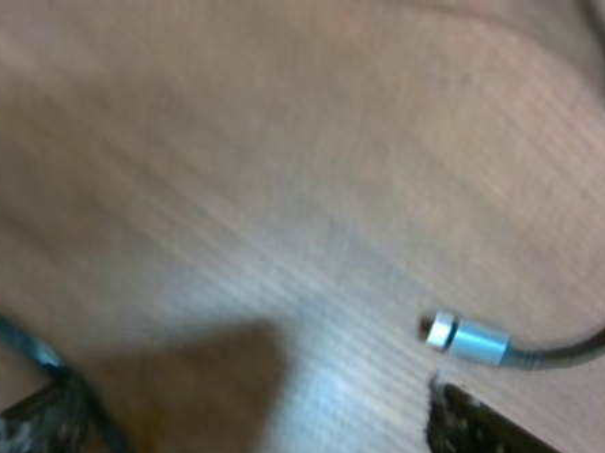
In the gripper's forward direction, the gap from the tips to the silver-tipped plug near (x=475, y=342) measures 2 inches.
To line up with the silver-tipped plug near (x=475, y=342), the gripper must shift right.
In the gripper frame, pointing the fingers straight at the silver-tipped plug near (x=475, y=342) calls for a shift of 3 inches to the right and 1 inch down.
